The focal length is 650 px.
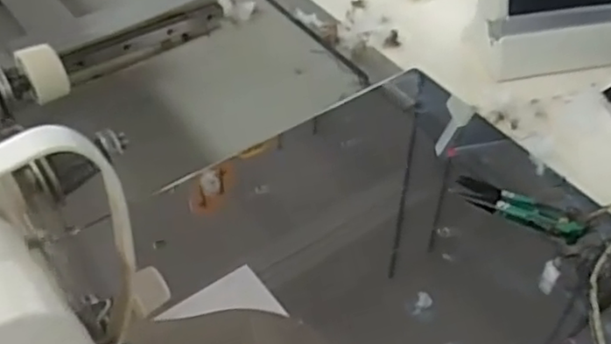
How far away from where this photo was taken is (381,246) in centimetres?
49.0

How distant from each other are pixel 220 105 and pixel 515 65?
28.7cm

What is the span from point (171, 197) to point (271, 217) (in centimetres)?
7.6

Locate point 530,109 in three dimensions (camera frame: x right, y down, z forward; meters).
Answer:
(0.216, -0.060, 0.597)

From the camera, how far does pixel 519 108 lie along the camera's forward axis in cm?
59.7

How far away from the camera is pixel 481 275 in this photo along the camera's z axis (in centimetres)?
47.2

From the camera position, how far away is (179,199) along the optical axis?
50.9 centimetres

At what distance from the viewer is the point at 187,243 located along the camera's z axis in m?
0.50

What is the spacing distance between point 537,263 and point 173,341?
0.26 meters

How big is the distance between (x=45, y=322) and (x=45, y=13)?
0.49 m

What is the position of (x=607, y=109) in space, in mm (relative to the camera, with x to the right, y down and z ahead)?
(299, -62, 608)

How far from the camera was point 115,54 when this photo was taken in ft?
1.91

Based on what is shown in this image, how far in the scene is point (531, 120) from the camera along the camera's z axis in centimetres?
59.6

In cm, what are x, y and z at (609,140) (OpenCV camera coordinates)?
(28.9, -3.0, 58.4)

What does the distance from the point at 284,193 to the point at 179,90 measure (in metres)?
0.17

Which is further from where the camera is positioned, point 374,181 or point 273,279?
point 374,181

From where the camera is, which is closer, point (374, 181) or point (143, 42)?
point (374, 181)

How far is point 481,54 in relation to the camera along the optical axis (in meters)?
0.66

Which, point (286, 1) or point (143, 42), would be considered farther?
point (286, 1)

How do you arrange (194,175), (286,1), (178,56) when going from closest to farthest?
(194,175), (178,56), (286,1)

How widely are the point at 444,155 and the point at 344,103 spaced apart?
104mm

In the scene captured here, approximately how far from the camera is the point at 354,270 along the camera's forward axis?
0.48m

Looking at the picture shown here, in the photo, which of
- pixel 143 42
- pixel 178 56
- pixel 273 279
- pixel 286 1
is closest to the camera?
pixel 273 279
